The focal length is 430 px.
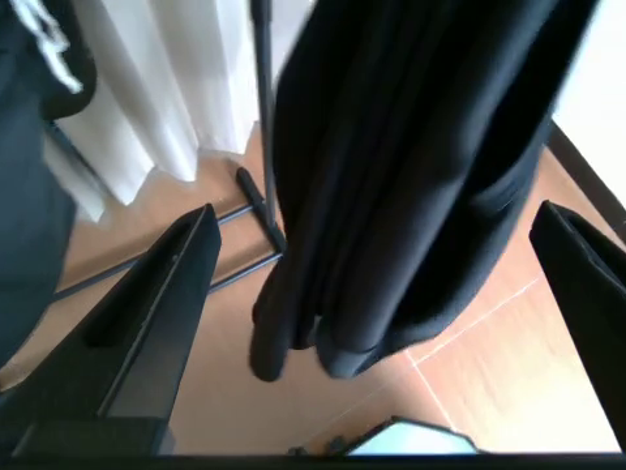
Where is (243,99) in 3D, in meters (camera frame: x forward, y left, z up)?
(1.104, 0.174, 0.343)

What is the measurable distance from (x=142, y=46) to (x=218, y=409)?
31.05 inches

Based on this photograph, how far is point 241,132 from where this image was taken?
1.176 meters

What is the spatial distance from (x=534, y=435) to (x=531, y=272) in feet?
1.468

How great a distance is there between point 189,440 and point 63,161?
2.174 ft

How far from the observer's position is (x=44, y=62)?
0.412 meters

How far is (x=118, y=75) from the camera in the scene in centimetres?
80.7

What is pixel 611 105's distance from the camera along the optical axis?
114.6 centimetres

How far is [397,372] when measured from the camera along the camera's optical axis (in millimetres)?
1091

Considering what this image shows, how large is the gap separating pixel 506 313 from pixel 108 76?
3.664 feet

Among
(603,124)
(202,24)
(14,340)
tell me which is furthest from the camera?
(603,124)

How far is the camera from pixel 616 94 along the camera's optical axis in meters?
1.118

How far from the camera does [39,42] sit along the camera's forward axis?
0.395 metres

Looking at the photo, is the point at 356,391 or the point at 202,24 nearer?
the point at 202,24

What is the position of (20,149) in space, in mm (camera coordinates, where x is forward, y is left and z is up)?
(372, 240, 70)

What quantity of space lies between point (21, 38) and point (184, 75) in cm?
59.6

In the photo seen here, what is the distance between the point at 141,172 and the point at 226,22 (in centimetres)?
47.6

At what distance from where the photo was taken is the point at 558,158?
1367 millimetres

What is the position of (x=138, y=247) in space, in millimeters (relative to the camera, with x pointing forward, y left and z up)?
(1142, 445, -32)

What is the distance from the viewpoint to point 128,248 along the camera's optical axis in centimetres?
113.6

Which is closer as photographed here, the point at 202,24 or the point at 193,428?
the point at 202,24

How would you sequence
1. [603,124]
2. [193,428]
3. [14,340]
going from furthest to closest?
[603,124], [193,428], [14,340]
